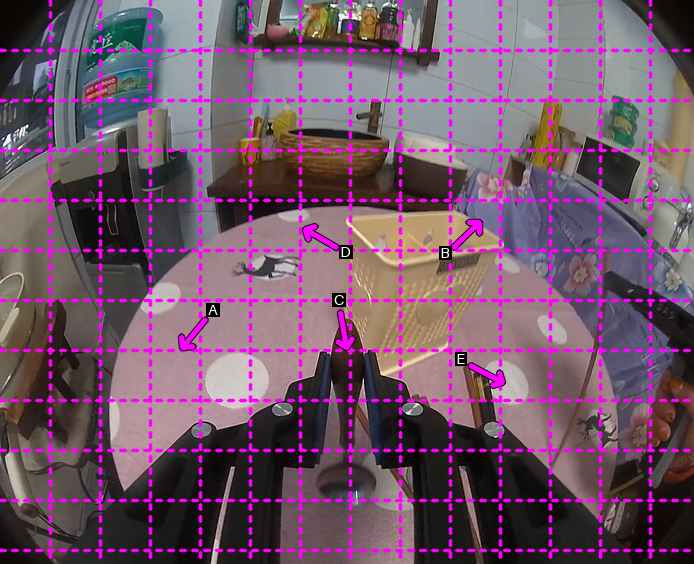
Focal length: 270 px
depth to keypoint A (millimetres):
269
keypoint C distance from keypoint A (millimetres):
252
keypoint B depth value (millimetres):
768
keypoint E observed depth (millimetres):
278
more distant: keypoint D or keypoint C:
keypoint D
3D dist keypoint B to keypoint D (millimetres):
578
